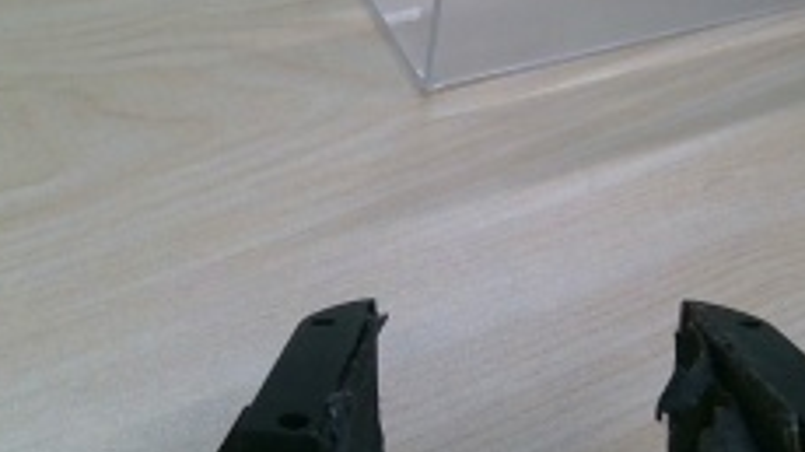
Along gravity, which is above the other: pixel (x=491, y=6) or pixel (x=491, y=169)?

pixel (x=491, y=6)

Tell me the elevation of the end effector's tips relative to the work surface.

roughly 30 millimetres

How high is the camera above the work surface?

roughly 130 millimetres

